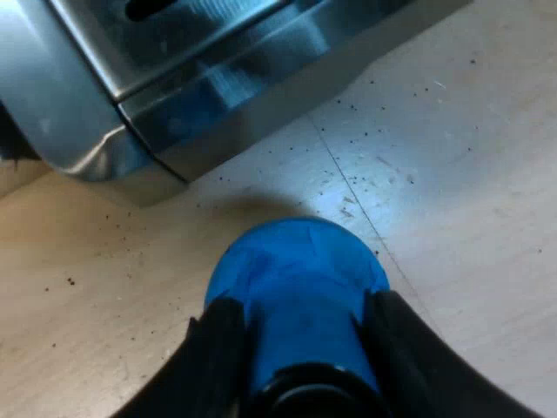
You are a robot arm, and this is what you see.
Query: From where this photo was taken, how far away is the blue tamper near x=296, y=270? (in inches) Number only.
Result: 4.8
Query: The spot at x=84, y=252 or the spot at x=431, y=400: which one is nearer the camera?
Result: spot at x=431, y=400
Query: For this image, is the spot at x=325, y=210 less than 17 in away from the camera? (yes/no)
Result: yes
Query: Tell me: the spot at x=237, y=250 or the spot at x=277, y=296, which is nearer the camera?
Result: spot at x=277, y=296
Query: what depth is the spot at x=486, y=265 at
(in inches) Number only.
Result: 7.5
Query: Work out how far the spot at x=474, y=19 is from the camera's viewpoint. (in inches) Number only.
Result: 7.1
